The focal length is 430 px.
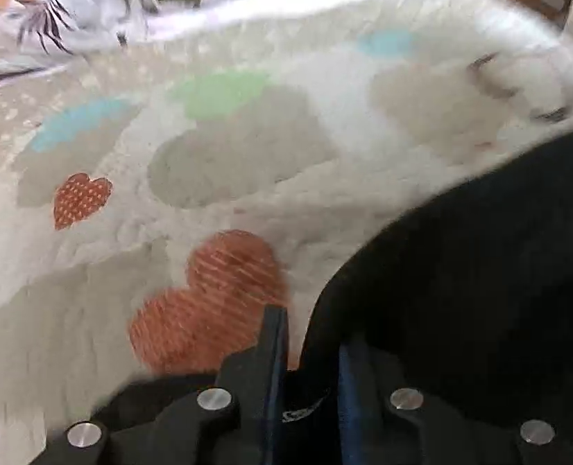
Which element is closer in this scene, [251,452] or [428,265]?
[251,452]

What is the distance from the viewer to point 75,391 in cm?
20.0

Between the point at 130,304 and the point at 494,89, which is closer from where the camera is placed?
the point at 130,304

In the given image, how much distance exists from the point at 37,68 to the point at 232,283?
0.365m

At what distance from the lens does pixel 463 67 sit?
333mm

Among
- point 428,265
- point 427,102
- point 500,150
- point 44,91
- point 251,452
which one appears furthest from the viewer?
point 44,91

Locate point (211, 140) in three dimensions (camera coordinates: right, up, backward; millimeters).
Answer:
(-52, 64, -290)

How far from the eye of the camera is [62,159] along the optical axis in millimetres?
295

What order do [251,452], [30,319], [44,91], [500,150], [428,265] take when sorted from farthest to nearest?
[44,91]
[500,150]
[30,319]
[428,265]
[251,452]

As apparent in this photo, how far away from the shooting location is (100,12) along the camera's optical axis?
43.7 cm

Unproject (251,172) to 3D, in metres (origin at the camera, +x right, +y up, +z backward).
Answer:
(-0.023, 0.039, -0.273)

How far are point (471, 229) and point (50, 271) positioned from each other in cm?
24.2

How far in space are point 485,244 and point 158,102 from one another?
0.268 metres

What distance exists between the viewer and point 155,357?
0.210m

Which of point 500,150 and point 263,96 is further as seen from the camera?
point 263,96

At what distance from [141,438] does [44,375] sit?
0.586 ft

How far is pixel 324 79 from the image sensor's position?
327 millimetres

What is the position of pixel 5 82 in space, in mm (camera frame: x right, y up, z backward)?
(-327, 165, -392)

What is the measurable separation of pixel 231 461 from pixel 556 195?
19.4 cm

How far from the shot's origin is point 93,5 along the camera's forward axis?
0.428 metres

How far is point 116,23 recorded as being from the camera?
438 millimetres

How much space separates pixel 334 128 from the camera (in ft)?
0.954

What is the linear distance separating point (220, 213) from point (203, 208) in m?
0.012
